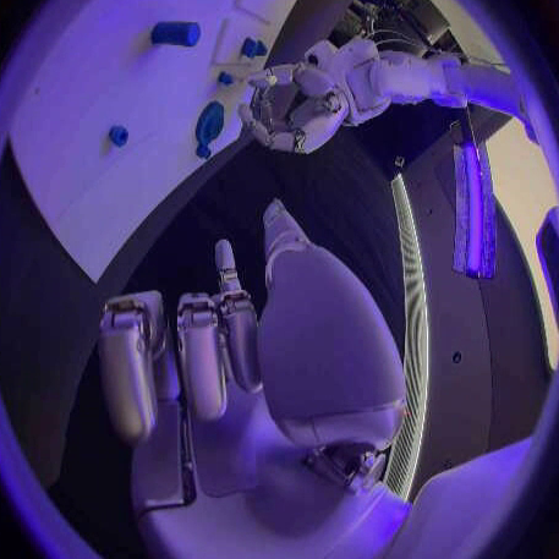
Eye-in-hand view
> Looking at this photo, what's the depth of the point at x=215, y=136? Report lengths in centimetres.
22.1
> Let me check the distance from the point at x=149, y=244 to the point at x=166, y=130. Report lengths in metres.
0.188
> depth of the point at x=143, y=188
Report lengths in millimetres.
156
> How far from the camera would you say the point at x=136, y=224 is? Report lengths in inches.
6.9
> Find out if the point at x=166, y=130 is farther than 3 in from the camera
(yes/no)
Yes
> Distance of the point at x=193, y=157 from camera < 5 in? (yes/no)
No
